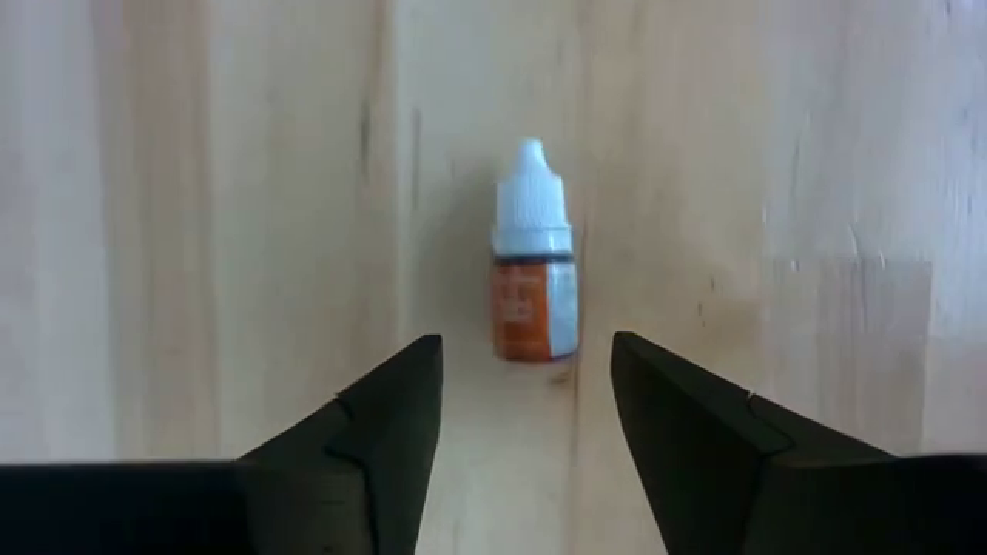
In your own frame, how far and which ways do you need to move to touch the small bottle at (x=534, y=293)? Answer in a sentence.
Head 0.2 cm left, 1.6 cm up and 0.1 cm forward.
